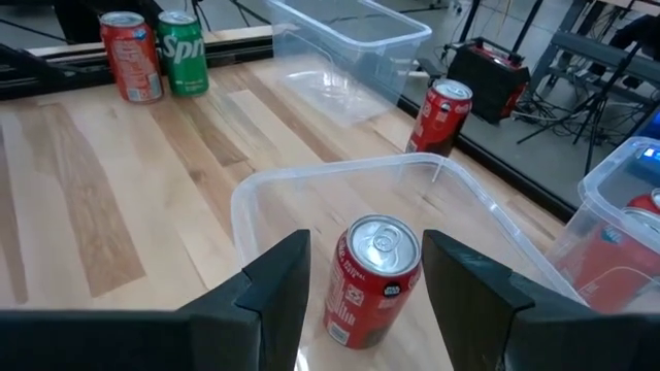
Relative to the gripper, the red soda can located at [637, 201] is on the right.
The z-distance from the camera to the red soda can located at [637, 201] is 0.327 meters.
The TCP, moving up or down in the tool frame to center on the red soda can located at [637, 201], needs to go 0.074 meters down.
